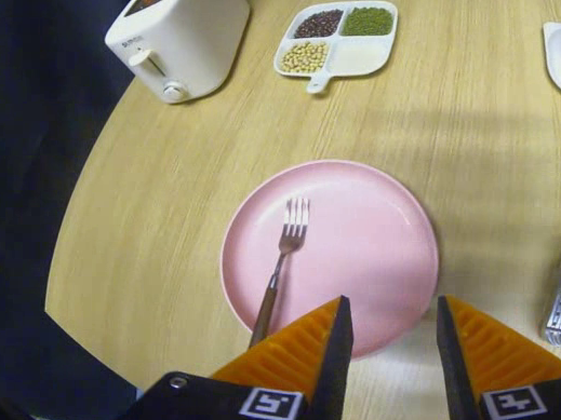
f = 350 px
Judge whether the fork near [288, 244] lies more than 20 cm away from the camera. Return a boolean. true
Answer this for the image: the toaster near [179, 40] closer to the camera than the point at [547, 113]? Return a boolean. false
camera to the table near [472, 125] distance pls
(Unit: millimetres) 307 mm
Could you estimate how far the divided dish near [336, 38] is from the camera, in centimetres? 40.2 cm
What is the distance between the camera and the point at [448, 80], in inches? 13.2 in
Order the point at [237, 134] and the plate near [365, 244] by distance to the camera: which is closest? the plate near [365, 244]
